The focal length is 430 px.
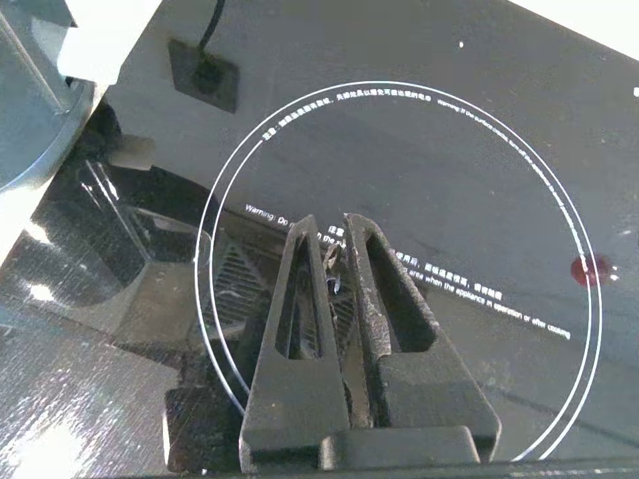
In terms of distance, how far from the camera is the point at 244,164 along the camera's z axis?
17.4 centimetres

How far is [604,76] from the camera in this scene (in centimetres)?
24.1

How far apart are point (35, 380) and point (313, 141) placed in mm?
139

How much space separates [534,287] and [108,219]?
186mm

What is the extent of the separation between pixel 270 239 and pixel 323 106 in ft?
0.224

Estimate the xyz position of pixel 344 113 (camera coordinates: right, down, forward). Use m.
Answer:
(0.011, -0.057, 0.194)

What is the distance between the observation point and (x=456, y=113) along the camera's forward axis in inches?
8.43

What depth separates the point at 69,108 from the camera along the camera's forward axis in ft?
0.514

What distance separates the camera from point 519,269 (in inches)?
7.83

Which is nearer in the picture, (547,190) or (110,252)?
(110,252)

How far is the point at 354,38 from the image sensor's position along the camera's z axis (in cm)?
21.1

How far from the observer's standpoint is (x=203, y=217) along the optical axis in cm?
16.3

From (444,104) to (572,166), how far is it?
74 mm

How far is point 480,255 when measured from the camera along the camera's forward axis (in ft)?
0.641

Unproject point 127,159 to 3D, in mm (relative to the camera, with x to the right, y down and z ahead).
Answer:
(-78, -32, 170)

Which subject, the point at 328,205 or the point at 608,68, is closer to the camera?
the point at 328,205

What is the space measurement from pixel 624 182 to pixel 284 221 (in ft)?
0.604

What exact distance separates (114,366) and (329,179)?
0.109 metres

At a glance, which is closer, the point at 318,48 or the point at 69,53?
the point at 69,53

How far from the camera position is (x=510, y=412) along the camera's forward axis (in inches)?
7.10

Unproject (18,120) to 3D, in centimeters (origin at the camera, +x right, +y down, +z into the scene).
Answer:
(-10.4, -4.1, 14.2)
